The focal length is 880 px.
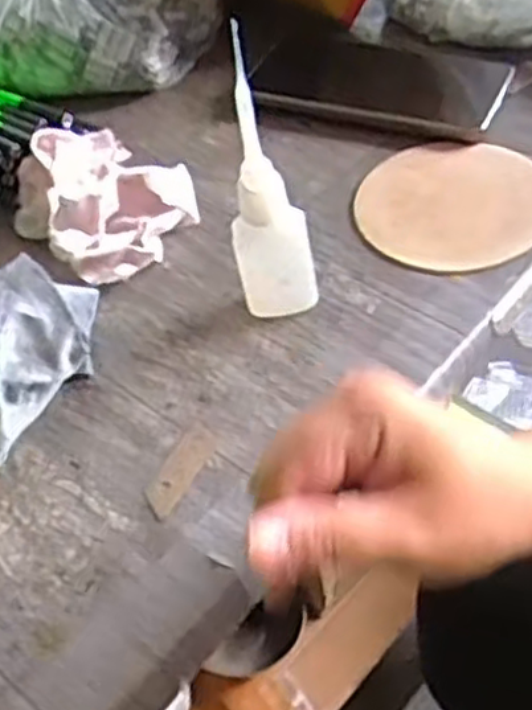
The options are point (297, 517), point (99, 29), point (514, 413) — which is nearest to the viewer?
point (297, 517)

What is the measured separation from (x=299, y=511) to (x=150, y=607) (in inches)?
4.43

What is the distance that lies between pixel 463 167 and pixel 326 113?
9.3cm

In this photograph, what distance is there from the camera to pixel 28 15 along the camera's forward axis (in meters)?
0.570

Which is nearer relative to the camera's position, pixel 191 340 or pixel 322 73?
pixel 191 340

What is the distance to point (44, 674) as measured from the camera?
0.339 meters

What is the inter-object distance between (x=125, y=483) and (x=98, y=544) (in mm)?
30

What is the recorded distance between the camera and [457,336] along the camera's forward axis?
0.417 m

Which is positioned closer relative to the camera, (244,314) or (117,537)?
(117,537)

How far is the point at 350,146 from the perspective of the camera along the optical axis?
0.518 meters

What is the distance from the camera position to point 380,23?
58.8 cm

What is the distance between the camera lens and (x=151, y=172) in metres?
0.497

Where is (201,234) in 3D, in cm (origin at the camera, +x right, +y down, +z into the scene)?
(-3.4, -6.6, 49.4)

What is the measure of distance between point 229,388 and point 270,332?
3.9cm

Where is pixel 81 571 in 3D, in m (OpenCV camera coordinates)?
(-0.075, 0.089, 0.365)

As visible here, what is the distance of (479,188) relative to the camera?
46.9cm

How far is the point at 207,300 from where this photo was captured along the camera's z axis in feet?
1.506

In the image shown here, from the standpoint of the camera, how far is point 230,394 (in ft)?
1.360

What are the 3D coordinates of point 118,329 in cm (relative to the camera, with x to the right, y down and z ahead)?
(-7.4, -1.2, 45.4)

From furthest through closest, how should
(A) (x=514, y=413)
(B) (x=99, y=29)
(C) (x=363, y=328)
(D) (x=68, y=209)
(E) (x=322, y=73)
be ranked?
1. (A) (x=514, y=413)
2. (E) (x=322, y=73)
3. (B) (x=99, y=29)
4. (D) (x=68, y=209)
5. (C) (x=363, y=328)

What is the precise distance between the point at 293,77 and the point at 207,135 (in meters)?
0.119

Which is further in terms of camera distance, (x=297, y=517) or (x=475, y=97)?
(x=475, y=97)

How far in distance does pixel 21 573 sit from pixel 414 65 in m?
0.403
